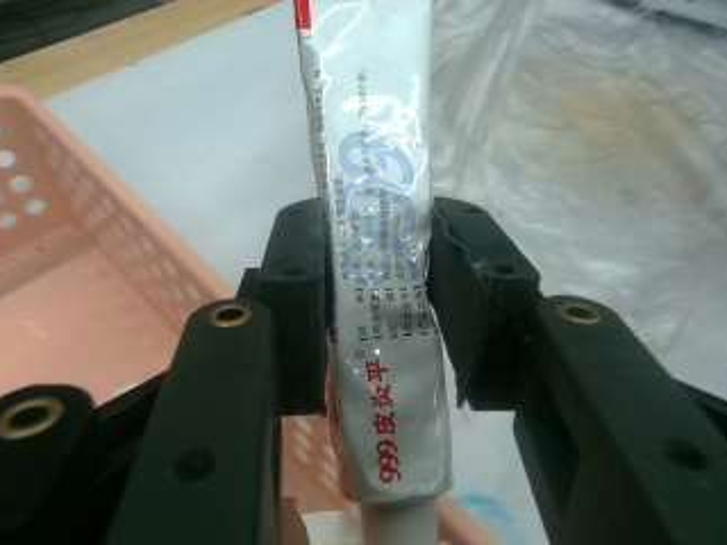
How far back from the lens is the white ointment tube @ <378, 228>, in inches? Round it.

It's 4 inches away.

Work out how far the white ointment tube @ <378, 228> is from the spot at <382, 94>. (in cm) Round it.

About 3 centimetres.

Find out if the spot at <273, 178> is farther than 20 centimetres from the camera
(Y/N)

Y

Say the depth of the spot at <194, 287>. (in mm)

Close to 177 millimetres.

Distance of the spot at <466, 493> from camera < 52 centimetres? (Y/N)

Y

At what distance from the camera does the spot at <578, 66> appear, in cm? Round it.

I'd estimate 41 centimetres.

